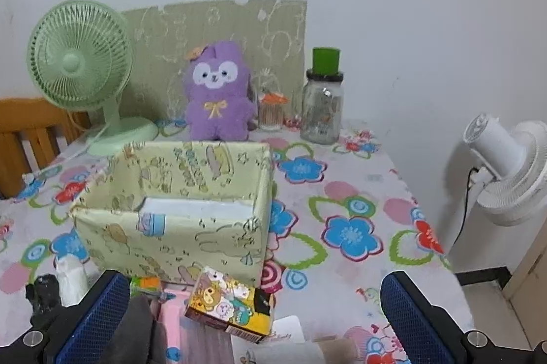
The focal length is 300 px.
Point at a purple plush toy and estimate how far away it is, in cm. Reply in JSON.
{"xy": [220, 108], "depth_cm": 56.7}
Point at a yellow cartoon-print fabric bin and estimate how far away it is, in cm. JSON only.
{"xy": [170, 248], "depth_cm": 27.6}
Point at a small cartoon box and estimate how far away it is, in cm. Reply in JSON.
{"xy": [236, 308], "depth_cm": 25.0}
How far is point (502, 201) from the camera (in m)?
0.523
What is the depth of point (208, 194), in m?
0.414
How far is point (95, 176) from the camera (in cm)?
31.6
